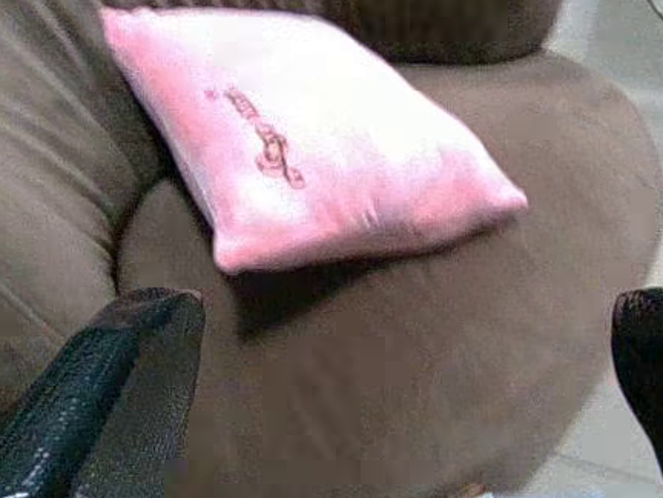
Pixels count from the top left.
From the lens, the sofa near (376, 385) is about 19.1 inches away.
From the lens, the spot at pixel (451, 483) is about 18.4 inches away.
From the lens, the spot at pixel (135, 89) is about 24.1 inches away.
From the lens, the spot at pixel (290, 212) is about 17.1 inches away.
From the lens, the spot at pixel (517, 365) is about 19.5 inches away.
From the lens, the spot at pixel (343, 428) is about 18.7 inches away.
